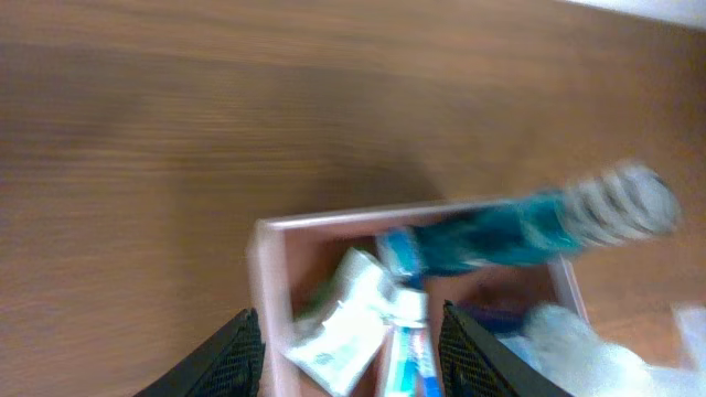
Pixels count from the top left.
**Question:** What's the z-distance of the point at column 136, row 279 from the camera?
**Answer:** The depth is 235 mm.

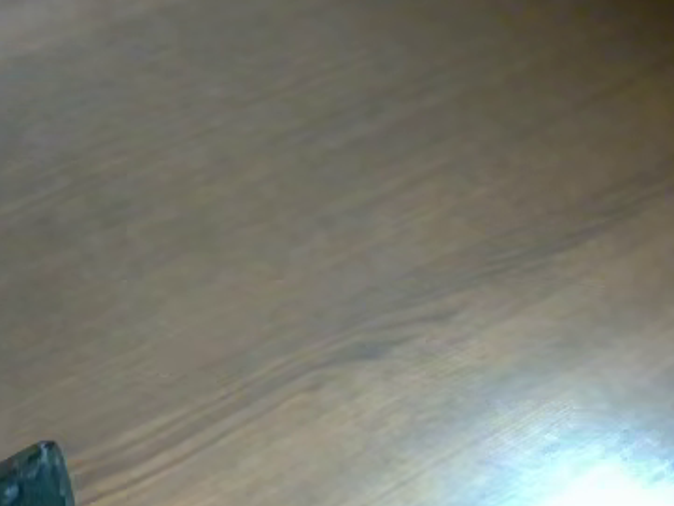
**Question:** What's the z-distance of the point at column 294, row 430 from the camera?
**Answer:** The depth is 355 mm.

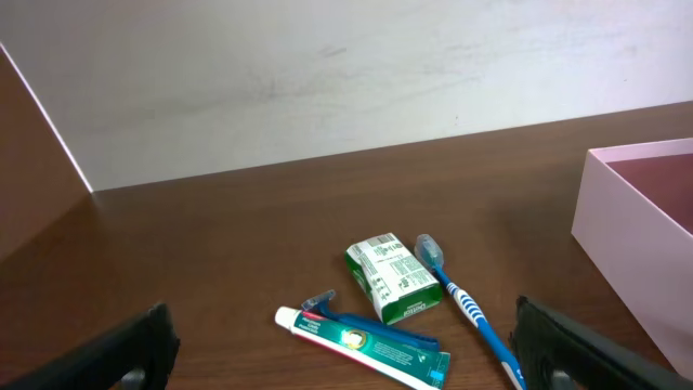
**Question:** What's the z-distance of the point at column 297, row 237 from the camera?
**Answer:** The depth is 431 mm.

